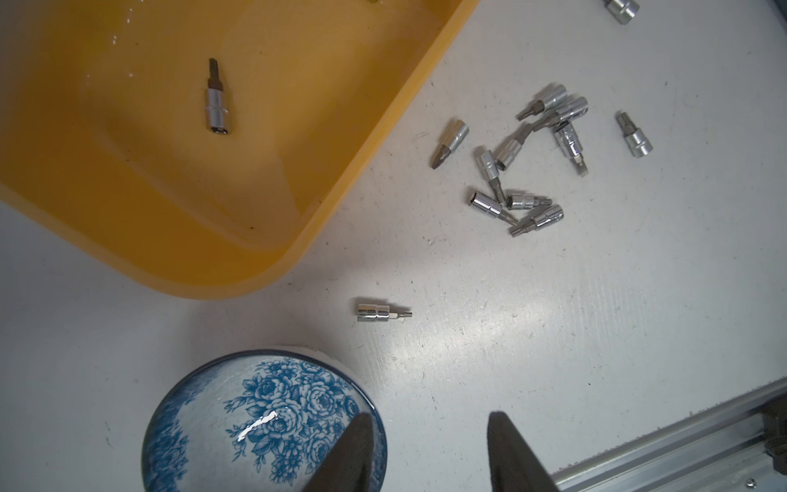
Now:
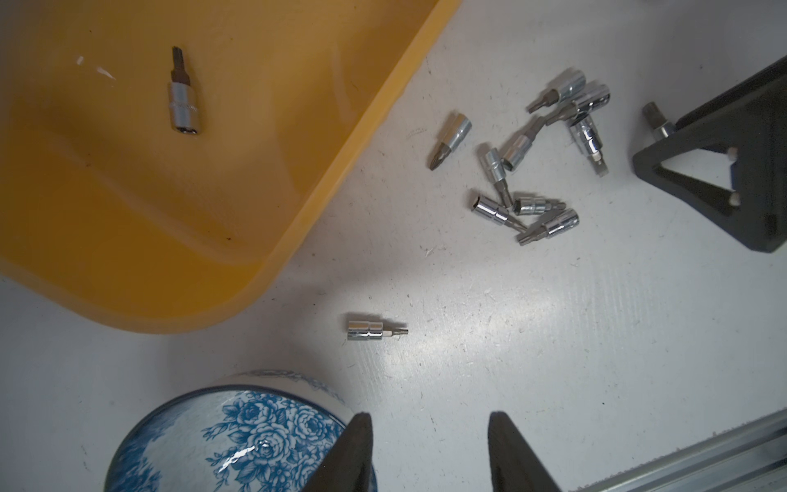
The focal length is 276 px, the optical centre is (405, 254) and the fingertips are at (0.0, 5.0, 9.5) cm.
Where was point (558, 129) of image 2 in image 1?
[544, 135]
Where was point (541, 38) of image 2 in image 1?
[529, 57]
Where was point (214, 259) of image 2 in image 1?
[239, 245]
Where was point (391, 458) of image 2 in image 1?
[395, 436]
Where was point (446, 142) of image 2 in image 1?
[447, 144]
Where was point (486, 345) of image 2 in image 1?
[482, 328]
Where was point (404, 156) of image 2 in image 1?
[409, 156]
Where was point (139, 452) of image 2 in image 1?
[173, 413]
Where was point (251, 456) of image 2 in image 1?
[266, 430]
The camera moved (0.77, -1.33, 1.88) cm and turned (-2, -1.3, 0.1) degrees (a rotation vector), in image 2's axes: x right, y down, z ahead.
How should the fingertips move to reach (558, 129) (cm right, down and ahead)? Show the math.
In image 1: (544, 135)
Lens distortion: small
Corrected for the turn = (544, 135) rotated by (2, 1.3, -0.1) degrees = (554, 122)
Shift in y = 122 - 129 = -7 px, too small to triangulate
Estimated depth ≈ 17.6 cm
Right of the camera ≈ 9.8 cm
Down from the camera ≈ -7.5 cm
Offset = (right, down, depth) - fingertips = (9.8, -7.5, 17.6) - (0.0, 5.0, 9.5) = (9.8, -12.5, 8.1) cm
Would the fingertips close on that exact spot? no
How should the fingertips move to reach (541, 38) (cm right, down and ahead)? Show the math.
In image 1: (529, 57)
Lens distortion: small
Corrected for the turn = (529, 57) rotated by (2, 1.3, -0.1) degrees = (540, 40)
Shift in y = 40 - 38 = 2 px, too small to triangulate
Estimated depth ≈ 16.8 cm
Right of the camera ≈ 8.3 cm
Down from the camera ≈ -12.3 cm
Offset = (right, down, depth) - fingertips = (8.3, -12.3, 16.8) - (0.0, 5.0, 9.5) = (8.3, -17.3, 7.3) cm
Would the fingertips close on that exact spot? no
